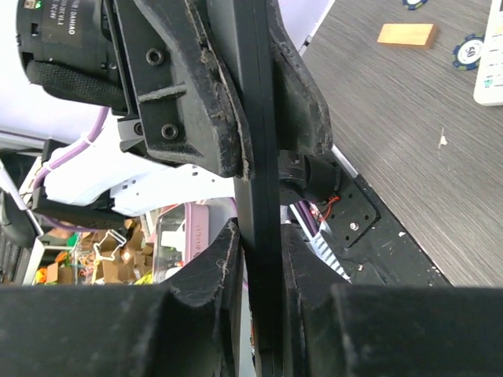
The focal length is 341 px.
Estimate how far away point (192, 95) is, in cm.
9.2
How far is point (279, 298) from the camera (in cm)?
11.0
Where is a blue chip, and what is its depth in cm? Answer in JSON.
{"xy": [468, 52], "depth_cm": 36.7}
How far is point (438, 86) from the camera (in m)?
0.39
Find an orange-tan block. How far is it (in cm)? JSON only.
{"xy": [405, 35], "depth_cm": 42.3}
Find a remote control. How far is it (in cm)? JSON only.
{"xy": [257, 94], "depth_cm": 8.6}
